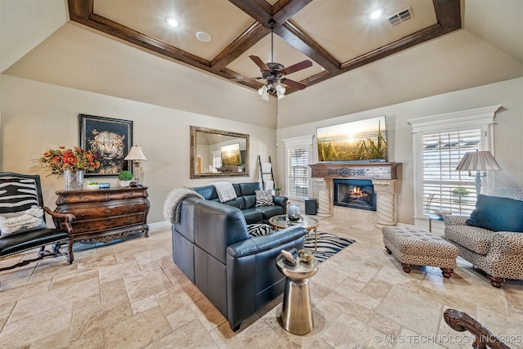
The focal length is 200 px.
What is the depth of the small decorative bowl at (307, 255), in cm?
171.1
